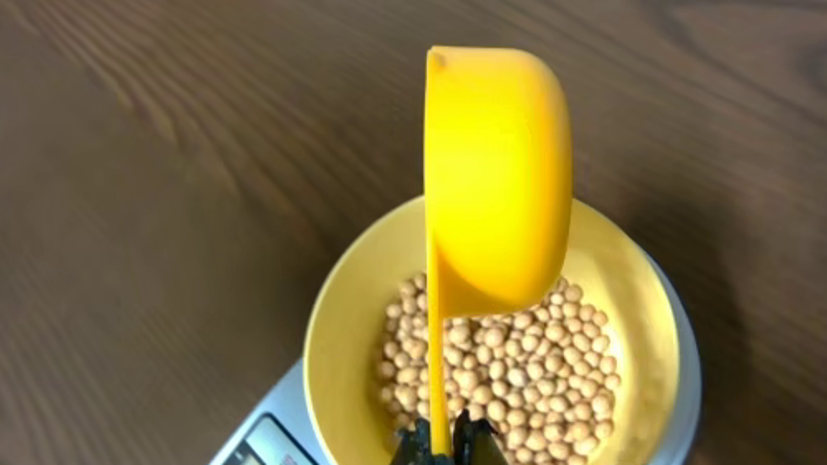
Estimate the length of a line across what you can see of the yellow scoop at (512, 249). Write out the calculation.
Actual span ≈ 2.9 cm
Edges: (427, 249), (564, 249)
Span in the image = 564 - 427 = 137 px
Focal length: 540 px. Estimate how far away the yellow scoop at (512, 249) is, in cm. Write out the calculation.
Depth = focal length × actual span / span in the image = 540 × 2.9 / 137 = 11.4 cm
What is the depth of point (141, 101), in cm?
38.8
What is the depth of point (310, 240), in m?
0.30
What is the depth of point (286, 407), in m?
0.24
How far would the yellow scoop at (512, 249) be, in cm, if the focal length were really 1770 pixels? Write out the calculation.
Depth = focal length × actual span / span in the image = 1770 × 2.9 / 137 = 37.5 cm
